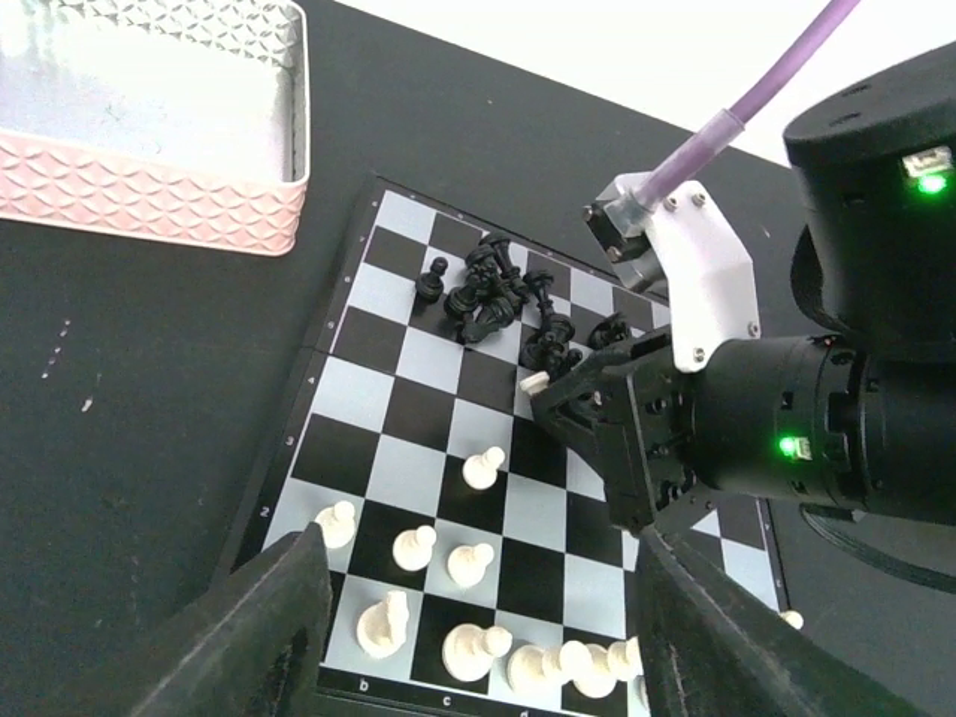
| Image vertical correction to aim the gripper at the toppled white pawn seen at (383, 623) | Down |
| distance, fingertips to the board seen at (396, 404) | 18.2 centimeters |
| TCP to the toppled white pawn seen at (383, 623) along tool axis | 7.6 centimeters |
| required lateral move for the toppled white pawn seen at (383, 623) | Left |
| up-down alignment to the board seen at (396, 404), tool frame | 6.4 centimeters down |
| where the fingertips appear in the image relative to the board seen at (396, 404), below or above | Below |
